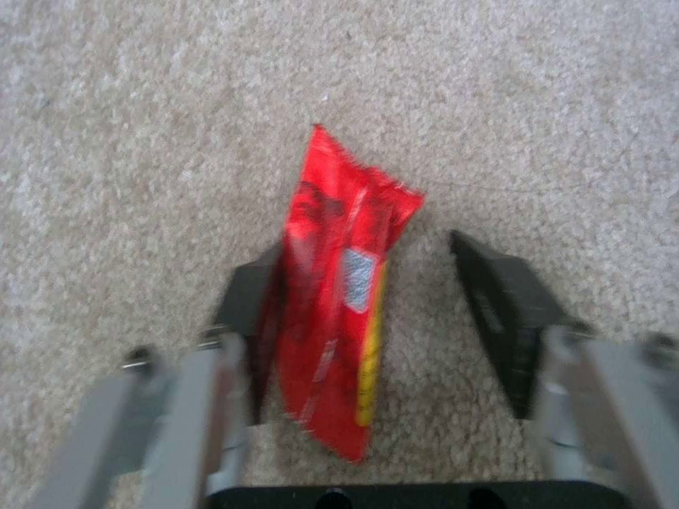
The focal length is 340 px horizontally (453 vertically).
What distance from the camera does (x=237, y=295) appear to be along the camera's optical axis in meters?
0.090

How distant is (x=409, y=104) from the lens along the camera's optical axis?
0.434 feet

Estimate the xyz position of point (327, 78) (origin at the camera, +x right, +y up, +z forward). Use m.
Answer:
(-0.005, 0.053, 0.137)

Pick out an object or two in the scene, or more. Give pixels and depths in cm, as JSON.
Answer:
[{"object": "red wrapper", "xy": [332, 305], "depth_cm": 10.5}]

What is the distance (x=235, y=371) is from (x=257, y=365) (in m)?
0.011

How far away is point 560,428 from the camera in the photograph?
75mm

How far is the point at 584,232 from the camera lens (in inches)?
4.62

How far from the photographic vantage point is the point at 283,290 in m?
0.107

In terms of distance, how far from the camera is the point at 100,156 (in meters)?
0.134

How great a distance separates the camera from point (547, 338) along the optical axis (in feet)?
0.248

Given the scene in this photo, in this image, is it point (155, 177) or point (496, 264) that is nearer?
point (496, 264)

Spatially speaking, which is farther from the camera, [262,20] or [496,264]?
[262,20]

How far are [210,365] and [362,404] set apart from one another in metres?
0.048

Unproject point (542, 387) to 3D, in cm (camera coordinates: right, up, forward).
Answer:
(4.6, -2.3, 7.7)

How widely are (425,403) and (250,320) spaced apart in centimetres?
6.0

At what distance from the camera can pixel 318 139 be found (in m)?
0.115

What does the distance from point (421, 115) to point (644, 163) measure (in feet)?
0.263

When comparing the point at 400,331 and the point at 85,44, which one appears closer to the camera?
the point at 400,331
